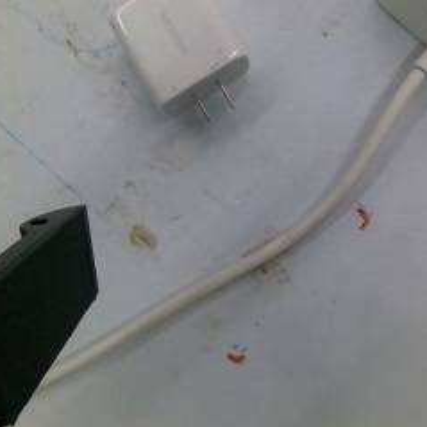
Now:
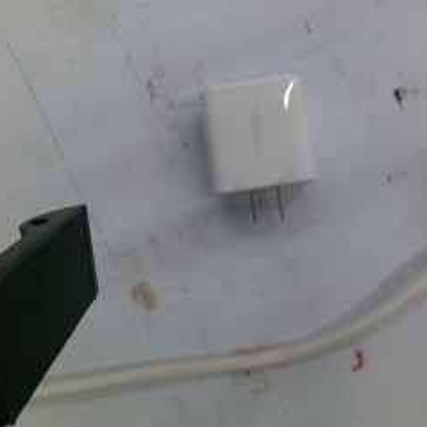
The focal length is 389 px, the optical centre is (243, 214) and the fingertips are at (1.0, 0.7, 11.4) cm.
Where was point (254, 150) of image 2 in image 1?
[178, 51]
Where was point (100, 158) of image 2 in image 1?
[53, 128]
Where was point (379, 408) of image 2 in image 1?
[400, 254]
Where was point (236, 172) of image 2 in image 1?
[169, 77]
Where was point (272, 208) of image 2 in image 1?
[225, 108]
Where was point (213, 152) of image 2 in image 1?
[142, 69]
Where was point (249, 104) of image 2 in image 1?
[156, 9]
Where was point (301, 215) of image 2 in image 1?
[254, 103]
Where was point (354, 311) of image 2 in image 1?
[341, 172]
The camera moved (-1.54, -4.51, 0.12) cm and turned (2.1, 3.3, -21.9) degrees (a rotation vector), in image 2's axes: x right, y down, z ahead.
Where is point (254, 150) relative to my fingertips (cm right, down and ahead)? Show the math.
Match in image 1: (178, 51)
Lens distortion: small
Without the rotation = (178, 51) rotated by (-2.1, -3.3, 21.9) degrees = (219, 50)
Disparity in y = 50 - 150 = -100 px
Pixels from centre = 50 - 214 = -164 px
Depth = (focal length * move down - pixels from centre * move ahead) / disparity = (389 * (-4.51) - (-164) * 0.12) / (-100) = (-1754.39 - (-19.68)) / (-100) = -1734.71 / (-100) = 17.3 cm
Right of the camera = (x - centre x) * depth / focal length = (254 - 243) * 17.3 / 389 = 0.5 cm
Down from the camera = (y - centre y) * depth / focal length = (150 - 214) * 17.3 / 389 = -2.8 cm
From the fingertips = (right, down, depth) - fingertips = (0.5, -2.8, 17.3) - (1.0, 0.7, 11.4) = (-0.5, -3.5, 5.9) cm
Would closing now pinch that exact spot? no
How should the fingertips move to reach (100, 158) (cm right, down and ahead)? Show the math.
Match in image 1: (53, 128)
Lens distortion: small
Without the rotation = (53, 128) rotated by (-2.1, -3.3, 21.9) degrees = (72, 71)
Disparity in y = 71 - 158 = -87 px
Pixels from centre = 71 - 214 = -143 px
Depth = (focal length * move down - pixels from centre * move ahead) / disparity = (389 * (-4.51) - (-143) * 0.12) / (-87) = (-1754.39 - (-17.16)) / (-87) = -1737.23 / (-87) = 20.0 cm
Right of the camera = (x - centre x) * depth / focal length = (100 - 243) * 20.0 / 389 = -7.4 cm
Down from the camera = (y - centre y) * depth / focal length = (158 - 214) * 20.0 / 389 = -2.9 cm
From the fingertips = (right, down, depth) - fingertips = (-7.4, -2.9, 20.0) - (1.0, 0.7, 11.4) = (-8.4, -3.6, 8.6) cm
Would closing now pinch that exact spot? no
